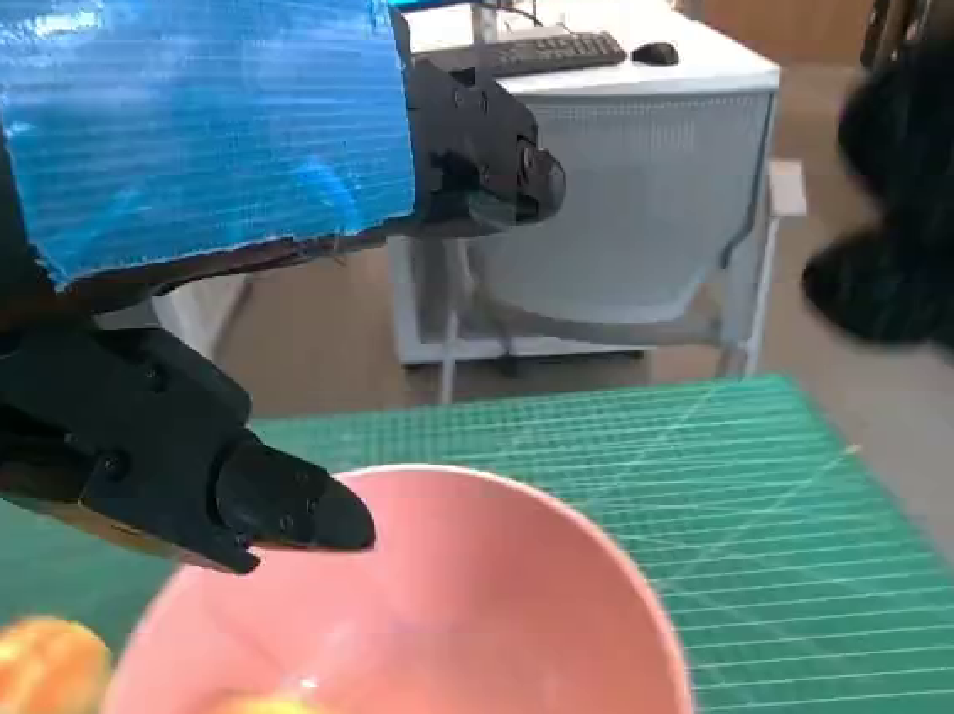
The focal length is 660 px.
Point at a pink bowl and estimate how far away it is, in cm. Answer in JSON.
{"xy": [430, 607], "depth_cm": 31.8}
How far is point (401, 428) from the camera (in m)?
0.484
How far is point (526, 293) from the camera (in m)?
1.077
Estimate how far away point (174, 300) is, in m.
1.636
